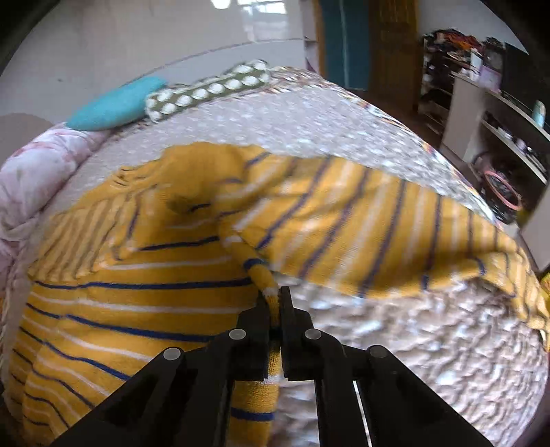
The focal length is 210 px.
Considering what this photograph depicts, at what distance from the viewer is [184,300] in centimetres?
13.4

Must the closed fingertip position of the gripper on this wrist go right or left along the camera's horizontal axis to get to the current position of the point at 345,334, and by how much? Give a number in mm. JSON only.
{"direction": "right", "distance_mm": 45}

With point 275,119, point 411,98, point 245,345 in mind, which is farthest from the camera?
point 411,98

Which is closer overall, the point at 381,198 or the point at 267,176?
the point at 381,198

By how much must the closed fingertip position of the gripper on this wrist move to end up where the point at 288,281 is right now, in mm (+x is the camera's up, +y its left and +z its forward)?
(5, -10, 14)

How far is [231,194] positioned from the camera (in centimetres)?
19.0

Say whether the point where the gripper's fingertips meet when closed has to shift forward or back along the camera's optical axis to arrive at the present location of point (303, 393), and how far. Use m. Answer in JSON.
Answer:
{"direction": "back", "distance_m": 0.034}

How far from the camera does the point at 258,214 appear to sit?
6.69 inches

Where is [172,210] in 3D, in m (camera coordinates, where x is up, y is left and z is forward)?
(0.025, 0.099, 0.192)

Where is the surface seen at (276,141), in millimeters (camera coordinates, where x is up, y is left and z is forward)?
(136, -7, 282)

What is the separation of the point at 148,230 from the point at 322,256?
16.0cm

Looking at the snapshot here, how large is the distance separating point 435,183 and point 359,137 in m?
0.129

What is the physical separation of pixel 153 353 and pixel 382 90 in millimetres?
3306

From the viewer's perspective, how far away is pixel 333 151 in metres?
0.246

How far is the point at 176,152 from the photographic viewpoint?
27.0 cm

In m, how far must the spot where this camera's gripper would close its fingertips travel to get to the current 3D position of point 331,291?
0.040

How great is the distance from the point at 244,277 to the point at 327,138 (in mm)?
236

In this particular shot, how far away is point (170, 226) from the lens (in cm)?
18.1

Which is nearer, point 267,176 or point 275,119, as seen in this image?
point 267,176

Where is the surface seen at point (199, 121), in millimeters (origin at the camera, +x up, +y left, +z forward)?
(258, 163, 405)

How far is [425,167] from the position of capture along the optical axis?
0.207 metres

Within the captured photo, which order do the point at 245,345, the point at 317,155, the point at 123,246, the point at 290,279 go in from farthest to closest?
the point at 317,155
the point at 123,246
the point at 290,279
the point at 245,345

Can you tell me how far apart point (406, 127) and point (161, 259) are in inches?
16.43

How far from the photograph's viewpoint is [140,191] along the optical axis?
0.218m

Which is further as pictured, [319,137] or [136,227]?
[319,137]

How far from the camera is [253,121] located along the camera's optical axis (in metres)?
0.353
